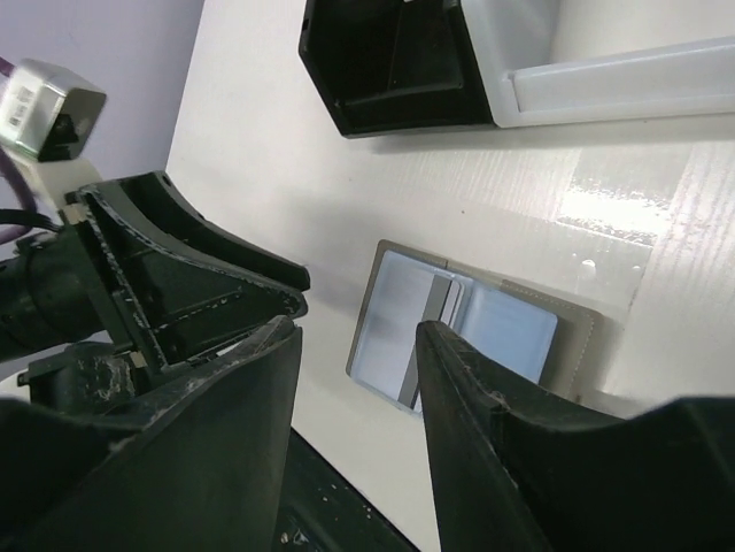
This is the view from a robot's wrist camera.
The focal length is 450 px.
In terms of depth, which comes first from the camera: the surface at (424, 441) or the surface at (278, 156)? Use a full sentence.
=> From the camera's viewpoint, the closer of the surface at (424, 441) and the surface at (278, 156) is the surface at (424, 441).
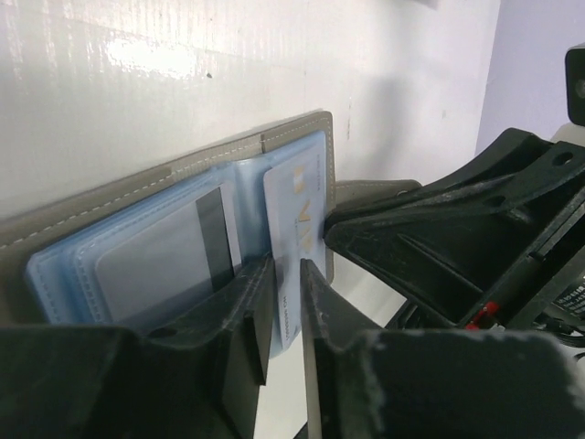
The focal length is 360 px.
In terms of depth, which comes first from the camera: the surface at (261, 58) or the surface at (238, 368)? Use a full sentence.
=> From the camera's viewpoint, the closer of the surface at (261, 58) and the surface at (238, 368) is the surface at (238, 368).
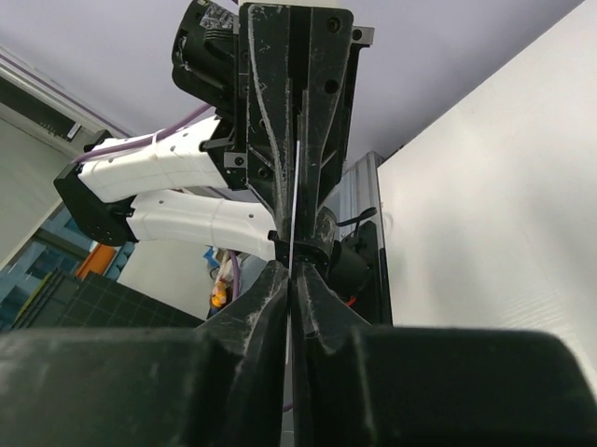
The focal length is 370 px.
In terms of depth, which comes first from the camera: the surface at (76, 86) or the surface at (127, 145)? Use a full sentence.
=> From the camera's viewpoint, the closer of the surface at (76, 86) and the surface at (127, 145) is the surface at (127, 145).
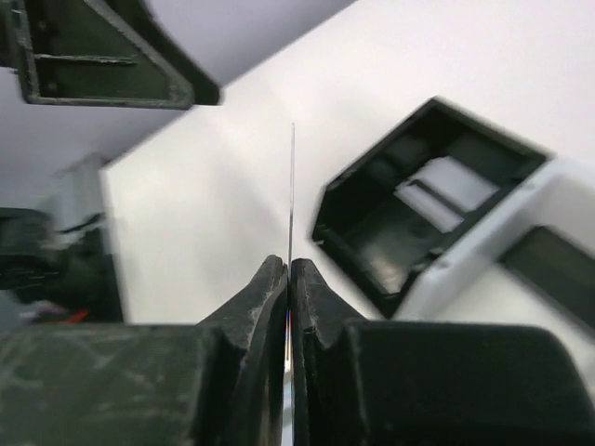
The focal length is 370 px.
In terms of depth, which comes first from the camera: the surface at (268, 26) or the surface at (430, 374)? Use a full sentence.
=> From the camera's viewpoint, the closer of the surface at (268, 26) and the surface at (430, 374) is the surface at (430, 374).
